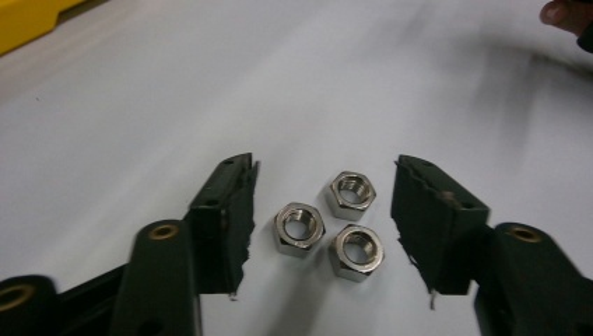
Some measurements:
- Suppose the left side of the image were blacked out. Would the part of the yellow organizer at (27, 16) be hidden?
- Yes
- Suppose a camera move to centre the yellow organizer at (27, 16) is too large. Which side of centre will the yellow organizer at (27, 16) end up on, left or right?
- Right
